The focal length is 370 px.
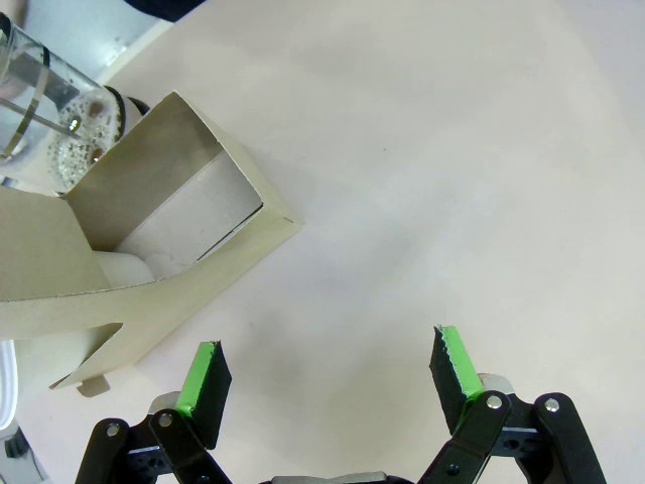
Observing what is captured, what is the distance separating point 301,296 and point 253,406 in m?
0.089

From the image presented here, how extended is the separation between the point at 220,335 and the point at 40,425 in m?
0.262

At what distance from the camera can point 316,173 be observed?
0.248 metres

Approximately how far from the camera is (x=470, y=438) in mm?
77

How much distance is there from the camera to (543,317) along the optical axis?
21.8cm

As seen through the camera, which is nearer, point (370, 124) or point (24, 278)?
point (24, 278)

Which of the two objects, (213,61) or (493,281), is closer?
(493,281)

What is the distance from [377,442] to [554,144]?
9.84 inches

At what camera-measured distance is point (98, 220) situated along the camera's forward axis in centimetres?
21.7

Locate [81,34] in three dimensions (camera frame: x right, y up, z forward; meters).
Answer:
(-1.307, 1.151, 1.424)

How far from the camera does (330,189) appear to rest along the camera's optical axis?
246 millimetres

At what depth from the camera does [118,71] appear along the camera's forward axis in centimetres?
28.4

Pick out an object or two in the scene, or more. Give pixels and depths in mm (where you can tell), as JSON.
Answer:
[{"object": "glass jug", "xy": [50, 91]}, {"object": "carrier", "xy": [152, 232], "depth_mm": 263}]

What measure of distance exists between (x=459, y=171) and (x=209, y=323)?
20.5cm

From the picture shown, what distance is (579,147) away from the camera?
0.725 ft

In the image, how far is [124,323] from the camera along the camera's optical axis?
168 millimetres

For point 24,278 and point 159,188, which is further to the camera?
point 159,188

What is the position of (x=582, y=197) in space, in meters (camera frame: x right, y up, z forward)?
(0.190, 0.037, 0.219)
